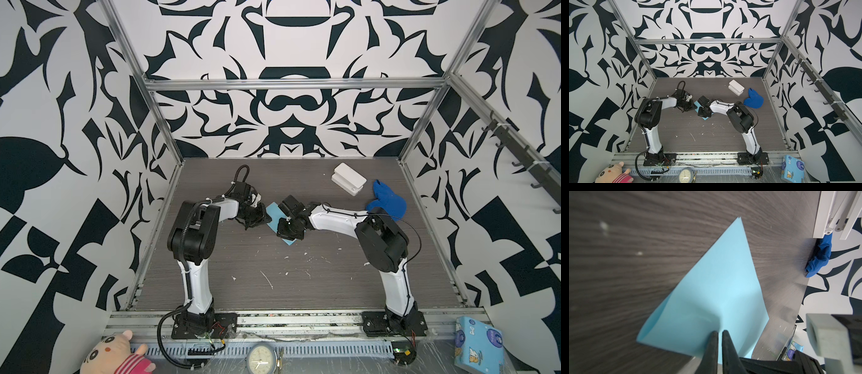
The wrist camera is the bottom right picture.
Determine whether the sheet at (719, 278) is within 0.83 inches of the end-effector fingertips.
nope

